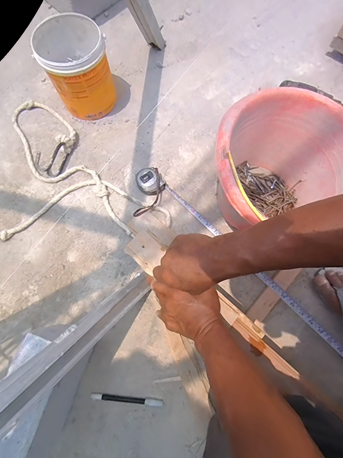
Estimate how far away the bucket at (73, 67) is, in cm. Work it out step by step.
Opposite edges: (48, 16), (110, 112)
Real span ≈ 28.9 cm
Span in pixels = √((110 − 48)² + (112 − 16)²) = 114 px
Focal length ≈ 230 px
Depth = focal length × real span / span in pixels = 230 × 28.9 / 114 = 58.3 cm
